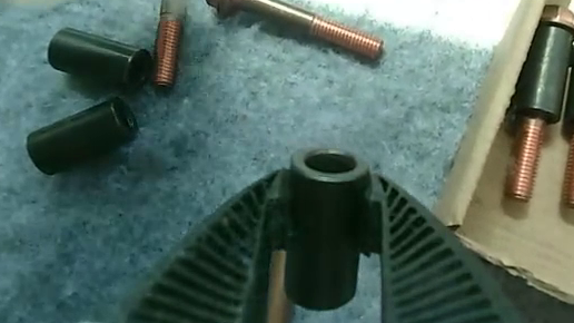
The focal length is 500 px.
How wide do my fingers need to spread to hold the sleeve? In centimetres, please.
Approximately 1.9 centimeters.

Need the sleeve's length. In centimetres, please.
Maybe 3.7 centimeters.

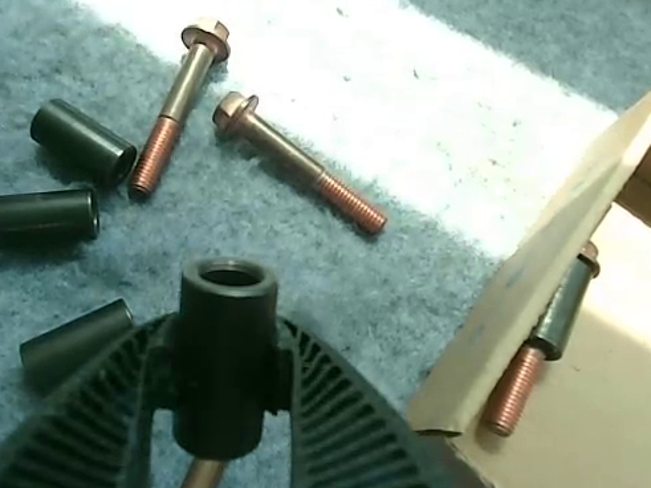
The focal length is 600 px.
How wide do my fingers need to spread to hold the upright black sleeve? In centimetres, please.
Approximately 2.0 centimeters.

Need the upright black sleeve's length. In centimetres, please.
Maybe 4.0 centimeters.

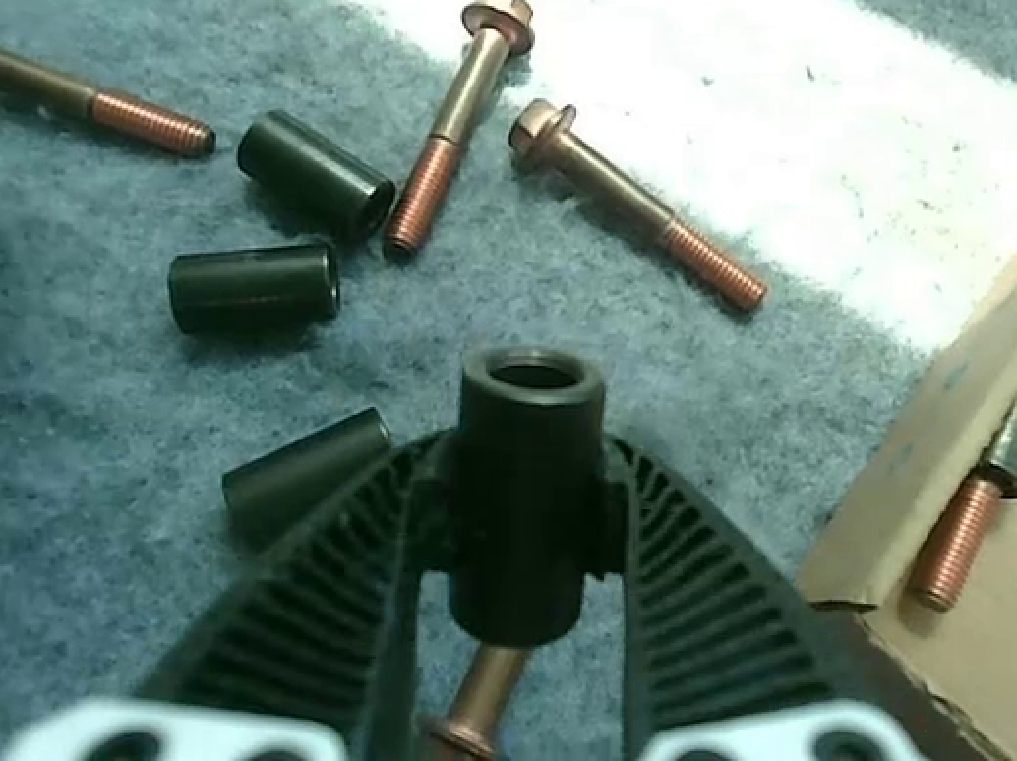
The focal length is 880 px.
How wide do my fingers need to spread to hold the black cylindrical sleeve? In centimetres, please.
Approximately 2.0 centimeters.

Need the black cylindrical sleeve's length. In centimetres, please.
Maybe 4.1 centimeters.

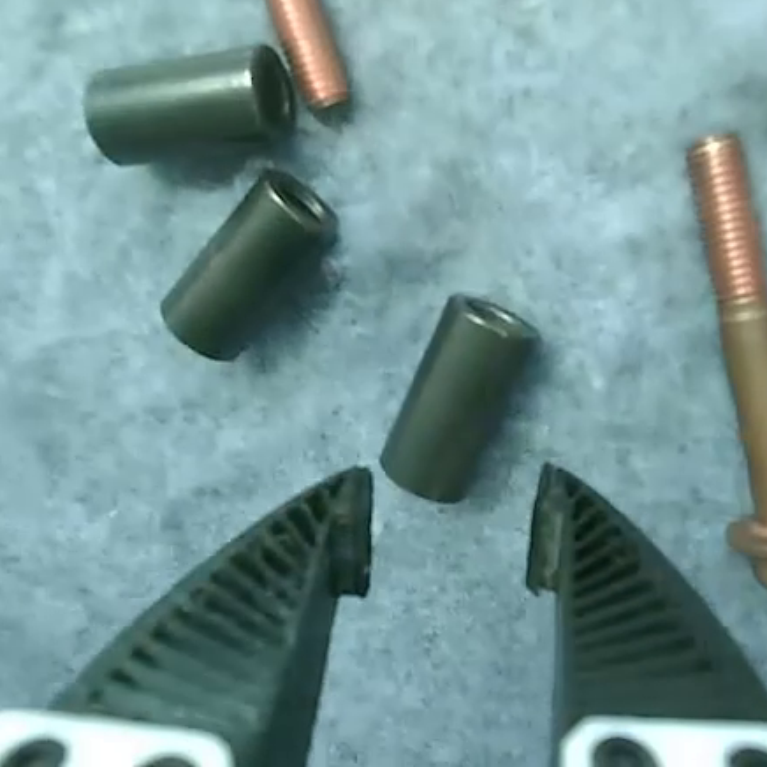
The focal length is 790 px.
How wide do my fingers need to spread to hold the dark sleeve? In centimetres, please.
Approximately 1.7 centimeters.

Need the dark sleeve's length. In centimetres, please.
Maybe 3.7 centimeters.

